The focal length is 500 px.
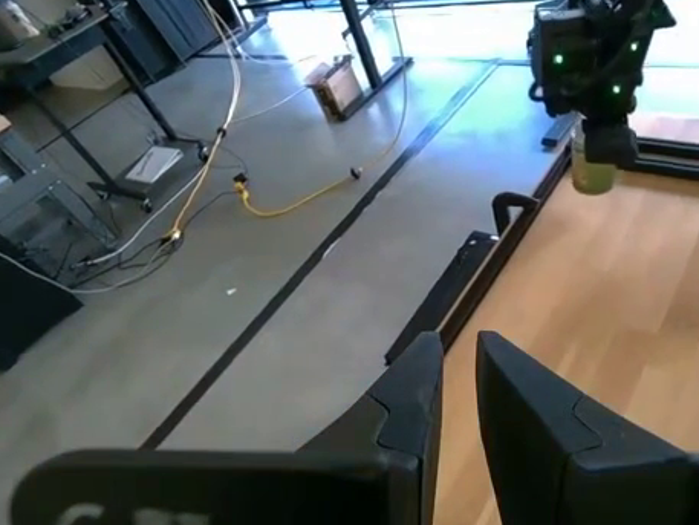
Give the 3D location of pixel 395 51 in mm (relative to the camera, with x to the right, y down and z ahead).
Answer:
(345, -1546, 3614)

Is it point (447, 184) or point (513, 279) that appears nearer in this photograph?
point (513, 279)

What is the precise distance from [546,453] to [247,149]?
341.4 cm

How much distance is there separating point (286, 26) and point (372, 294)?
3739 mm

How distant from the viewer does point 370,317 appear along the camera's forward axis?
6.289ft

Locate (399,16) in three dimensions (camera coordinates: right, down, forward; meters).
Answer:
(0.436, -2.083, 4.164)

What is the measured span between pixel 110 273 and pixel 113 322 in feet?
1.405

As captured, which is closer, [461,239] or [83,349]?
[461,239]

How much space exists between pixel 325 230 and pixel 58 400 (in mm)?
1337

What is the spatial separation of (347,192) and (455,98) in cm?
95.3

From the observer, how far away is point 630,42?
0.498 metres

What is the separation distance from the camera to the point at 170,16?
15.589ft

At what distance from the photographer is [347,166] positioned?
2784 mm

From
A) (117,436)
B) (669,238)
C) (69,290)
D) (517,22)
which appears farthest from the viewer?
(517,22)

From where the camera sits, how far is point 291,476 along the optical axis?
0.036 meters

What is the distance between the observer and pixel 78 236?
3.026 meters

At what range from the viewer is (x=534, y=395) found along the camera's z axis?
7.1cm

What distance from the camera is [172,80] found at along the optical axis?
4.822 metres

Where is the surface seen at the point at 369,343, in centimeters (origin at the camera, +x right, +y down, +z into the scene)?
(7.9, 29.8, 182.2)

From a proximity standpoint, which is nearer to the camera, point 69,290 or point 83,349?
point 83,349

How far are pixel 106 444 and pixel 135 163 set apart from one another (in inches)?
77.71

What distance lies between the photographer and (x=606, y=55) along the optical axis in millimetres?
524

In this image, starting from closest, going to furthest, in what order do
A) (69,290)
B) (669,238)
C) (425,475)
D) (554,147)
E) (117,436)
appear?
(425,475) < (669,238) < (117,436) < (554,147) < (69,290)
